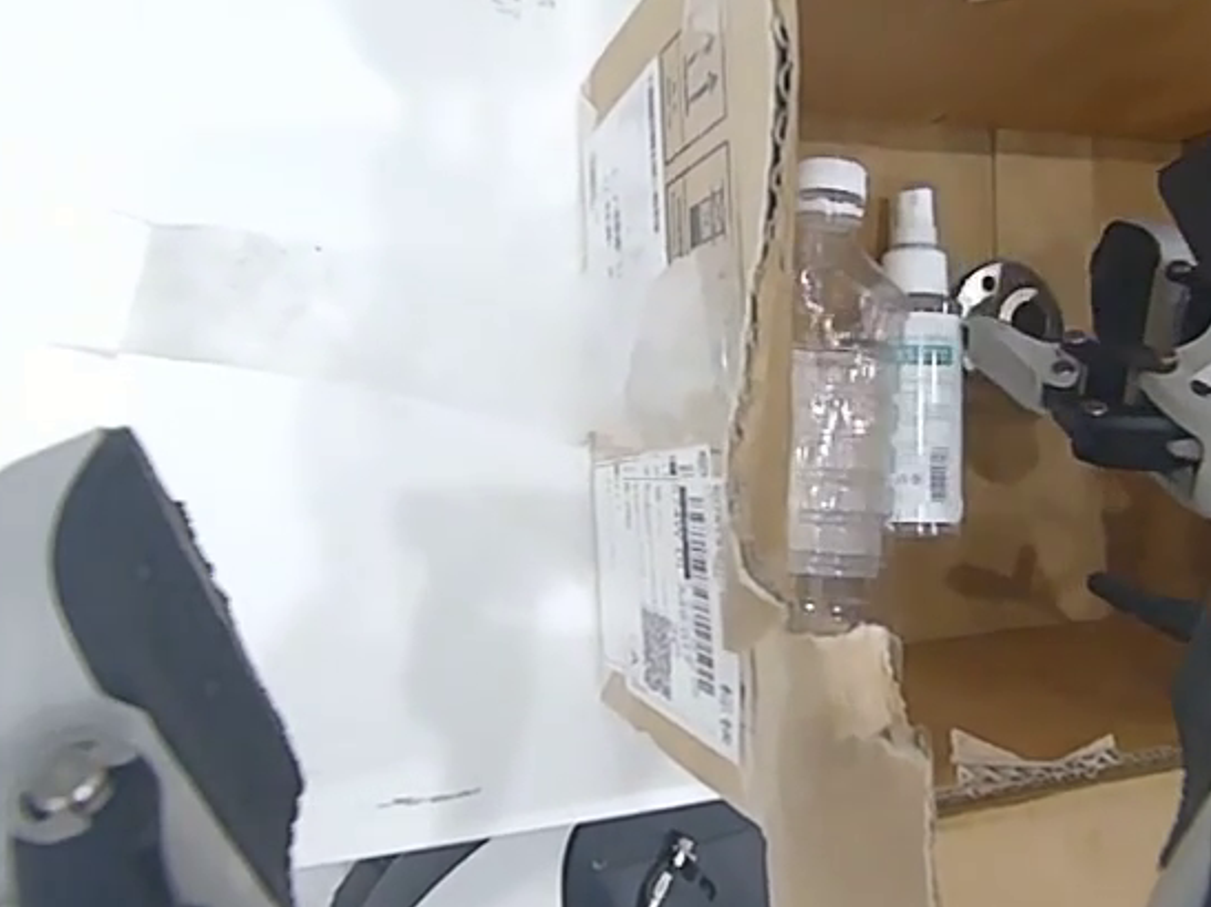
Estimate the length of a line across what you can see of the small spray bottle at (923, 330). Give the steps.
Physical span ~ 13.7 cm
Edge pixels: (920, 186), (929, 533)
Apparent span = sqrt((929 - 920)**2 + (533 - 186)**2) = 347 px
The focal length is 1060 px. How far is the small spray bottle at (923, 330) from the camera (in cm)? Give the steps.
Depth = focal length * physical span / apparent span = 1060 * 13.7 / 347 = 41.9 cm
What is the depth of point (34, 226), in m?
0.336
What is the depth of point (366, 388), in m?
0.376
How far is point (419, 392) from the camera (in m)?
0.382
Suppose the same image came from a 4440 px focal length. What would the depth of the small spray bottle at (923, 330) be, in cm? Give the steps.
Depth = focal length * physical span / apparent span = 4440 * 13.7 / 347 = 175.3 cm
